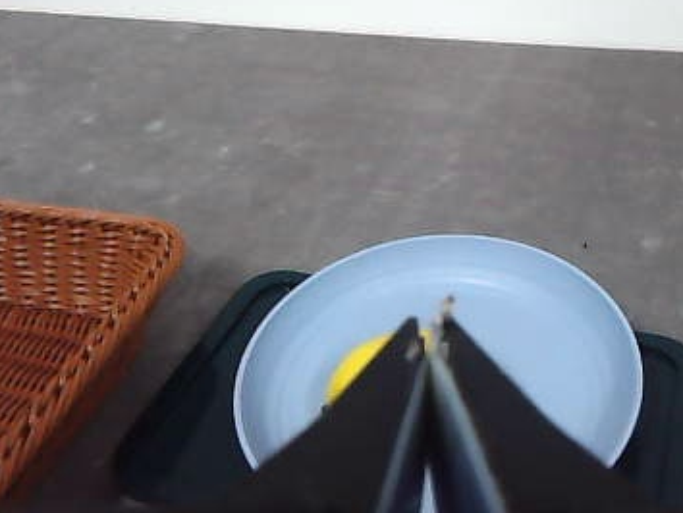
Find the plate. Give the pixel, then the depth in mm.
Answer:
(548,330), 464 mm

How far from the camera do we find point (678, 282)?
0.50 meters

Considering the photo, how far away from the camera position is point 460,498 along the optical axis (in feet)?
0.33

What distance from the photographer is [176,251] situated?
1.600 feet

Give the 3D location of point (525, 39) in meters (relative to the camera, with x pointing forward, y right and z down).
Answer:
(0.780, 0.170, -0.201)

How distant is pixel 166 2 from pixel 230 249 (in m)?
0.43

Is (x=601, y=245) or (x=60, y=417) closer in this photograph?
(x=60, y=417)

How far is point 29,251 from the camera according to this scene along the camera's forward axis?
0.54 meters

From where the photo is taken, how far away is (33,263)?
1.780 feet

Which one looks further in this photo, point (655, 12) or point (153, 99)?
point (153, 99)

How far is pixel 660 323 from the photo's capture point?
480 millimetres

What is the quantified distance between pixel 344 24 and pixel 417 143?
23.6 centimetres

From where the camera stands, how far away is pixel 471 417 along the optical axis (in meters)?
0.10

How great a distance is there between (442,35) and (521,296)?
401 millimetres

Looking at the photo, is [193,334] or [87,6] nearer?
[193,334]

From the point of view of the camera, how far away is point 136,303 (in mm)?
454

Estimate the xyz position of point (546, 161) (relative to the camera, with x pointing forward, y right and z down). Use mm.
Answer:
(621, 150, -69)
